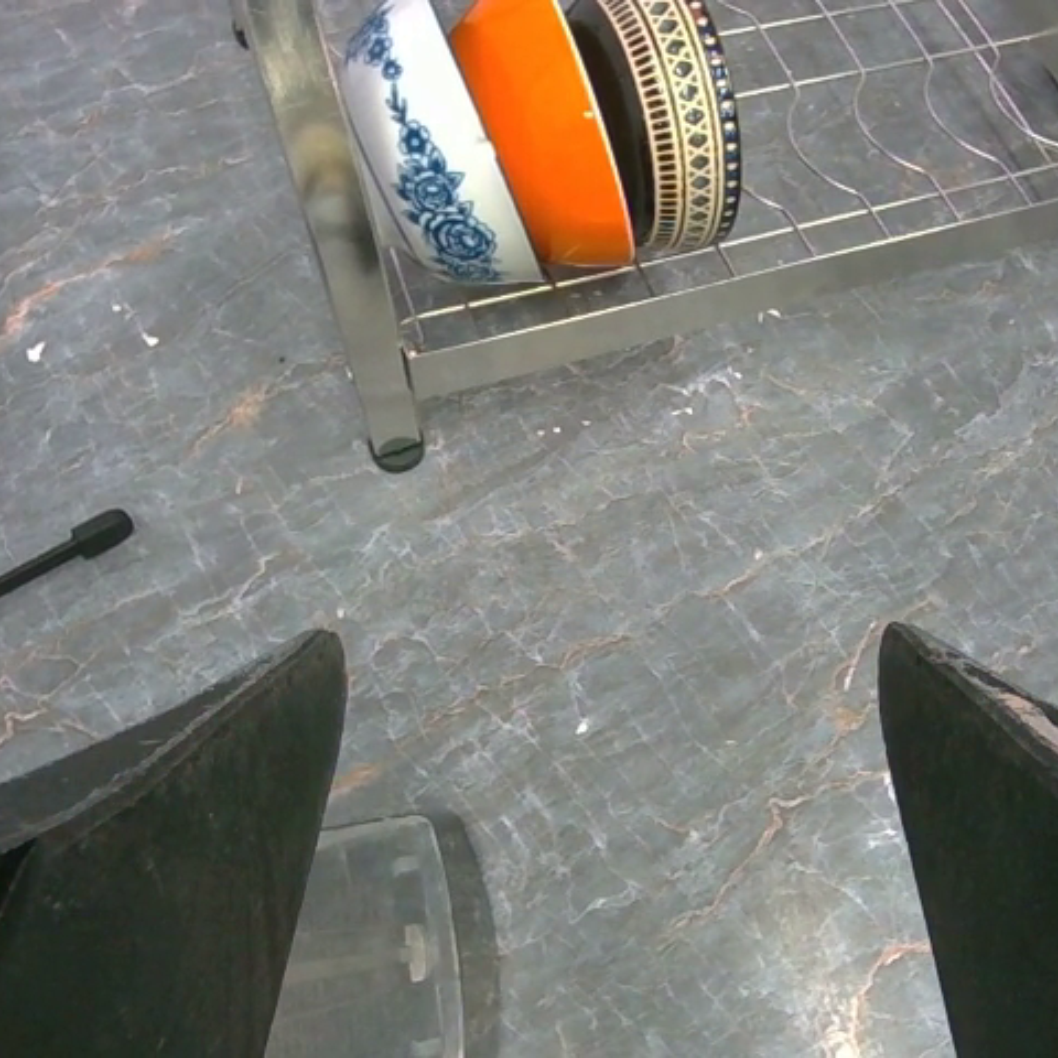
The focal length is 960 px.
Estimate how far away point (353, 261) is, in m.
0.290
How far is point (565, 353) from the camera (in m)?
0.376
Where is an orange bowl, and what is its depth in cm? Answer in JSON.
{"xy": [589, 225], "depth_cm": 35.0}
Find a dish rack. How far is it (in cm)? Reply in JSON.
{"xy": [953, 133], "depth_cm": 52.2}
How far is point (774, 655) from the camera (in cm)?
39.2
